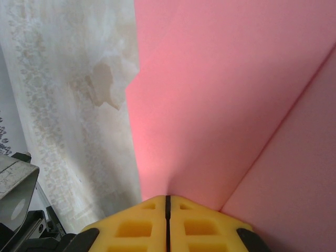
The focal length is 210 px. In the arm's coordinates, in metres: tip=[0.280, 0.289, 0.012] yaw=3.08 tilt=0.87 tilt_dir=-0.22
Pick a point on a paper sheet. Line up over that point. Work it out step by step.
Paper sheet: pixel (220, 94)
Spot straight below the gripper: (175, 202)
Gap right in the image: about 0.018 m
Gap up in the image: about 0.052 m
Image right, in the arm's axes = (cos(yaw), sin(yaw)) = (cos(3.08), sin(3.08)) = (-0.998, 0.062)
Image up, in the arm's axes = (-sin(yaw), cos(yaw)) = (-0.062, -0.998)
Move = gap right * image right + gap up * image up = 0.018 * (-0.998, 0.062) + 0.052 * (-0.062, -0.998) = (-0.021, -0.051) m
Target = tip + move = (0.280, 0.289) + (-0.021, -0.051) = (0.259, 0.238) m
Distance to move = sqrt((-0.021)^2 + (-0.051)^2) = 0.055 m
Already lined up (within 0.02 m)? 0.055 >= 0.02, so no
